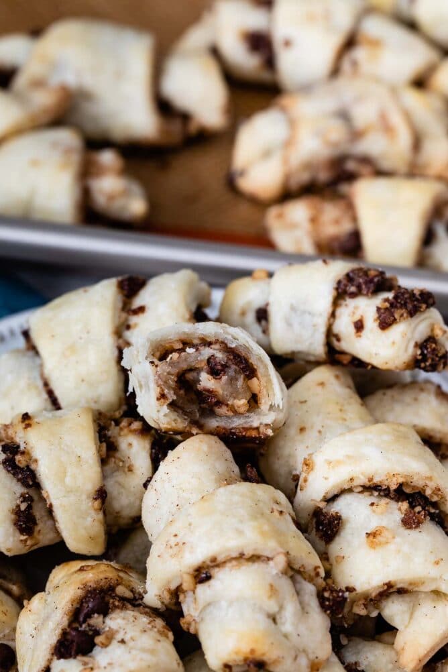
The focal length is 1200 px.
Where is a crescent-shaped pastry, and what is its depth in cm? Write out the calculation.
Position in the image: (104, 332)
Edges: (24, 383), (194, 273)
Size in the image = √((194 − 24)² + (383 − 273)²) = 202 px
Physical size ≈ 5.6 cm
Distance from the camera = focal length × physical size / size in the image = 1200 × 5.6 / 202 = 33.3 cm
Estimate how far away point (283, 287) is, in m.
0.332
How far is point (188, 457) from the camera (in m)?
0.296
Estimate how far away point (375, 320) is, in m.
0.313
